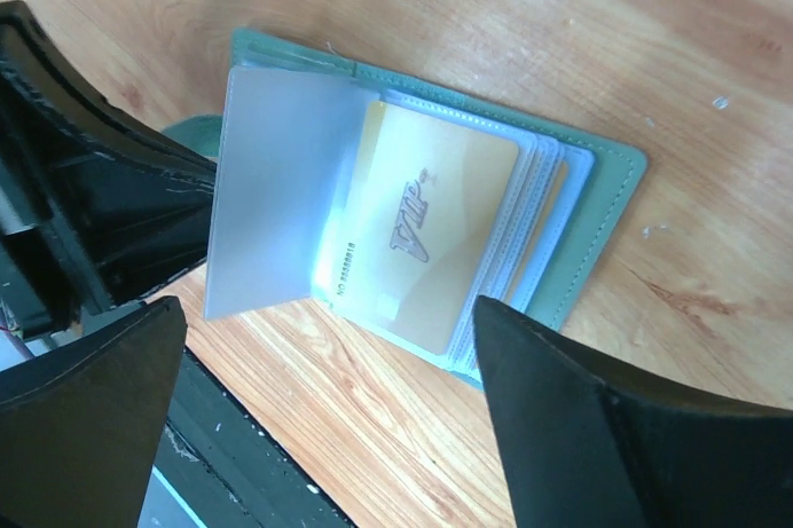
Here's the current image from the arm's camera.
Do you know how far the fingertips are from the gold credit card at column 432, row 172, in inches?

I'd put it at 2.6in.

